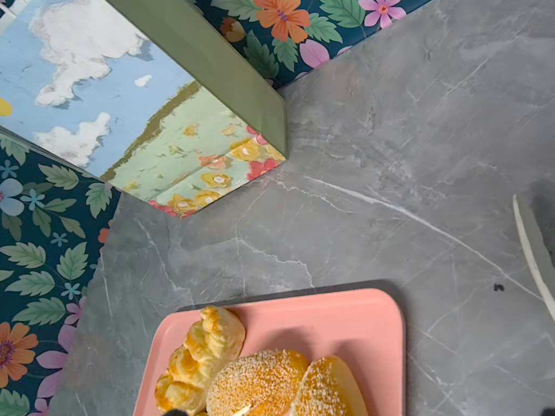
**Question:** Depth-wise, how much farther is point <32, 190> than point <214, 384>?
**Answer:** 52.9 centimetres

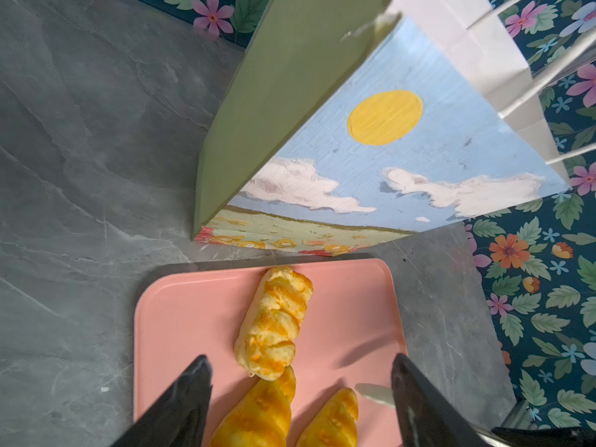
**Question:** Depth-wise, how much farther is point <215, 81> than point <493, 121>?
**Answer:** 25.2 centimetres

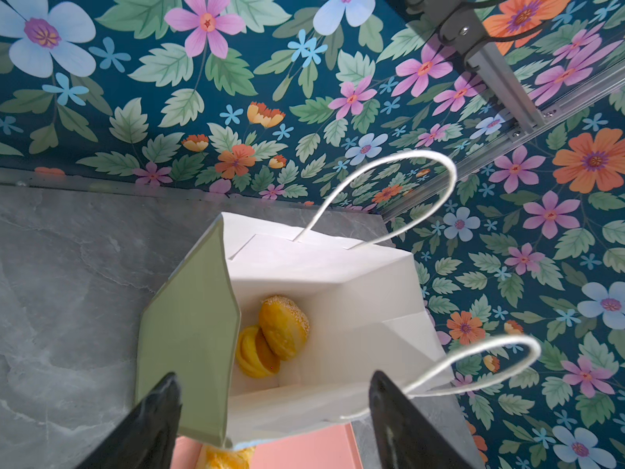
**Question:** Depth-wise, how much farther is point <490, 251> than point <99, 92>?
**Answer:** 47.6 centimetres

